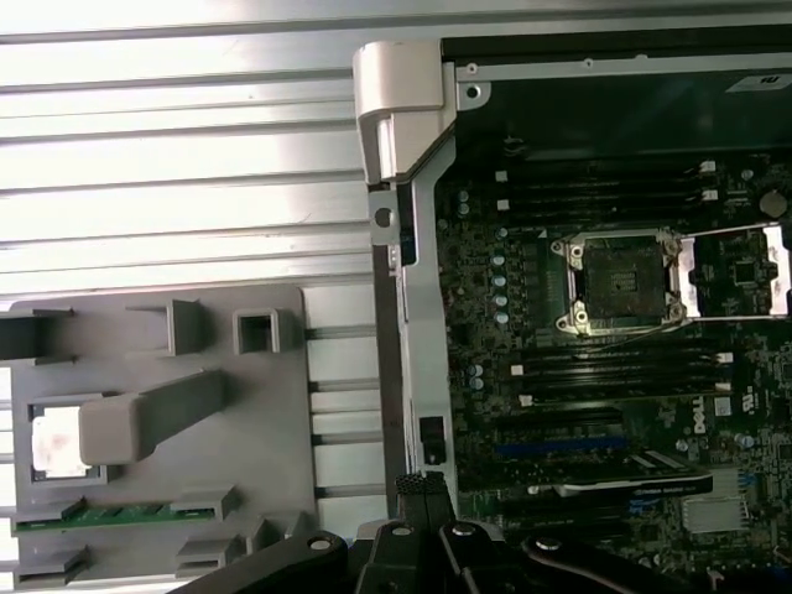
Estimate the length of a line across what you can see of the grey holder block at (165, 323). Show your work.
Physical size ≈ 3.5 cm
Edge pixels: (165, 305), (166, 357)
Size in pixels = √((166 − 165)² + (357 − 305)²) = 52 px
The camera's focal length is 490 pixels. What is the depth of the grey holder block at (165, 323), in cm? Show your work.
Depth = focal length × physical size / size in pixels = 490 × 3.5 / 52 = 33.0 cm
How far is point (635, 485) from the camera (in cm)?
28.0
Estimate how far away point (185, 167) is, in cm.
37.3
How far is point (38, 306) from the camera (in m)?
0.363
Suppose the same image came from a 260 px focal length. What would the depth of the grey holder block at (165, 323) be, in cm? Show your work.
Depth = focal length × physical size / size in pixels = 260 × 3.5 / 52 = 17.5 cm
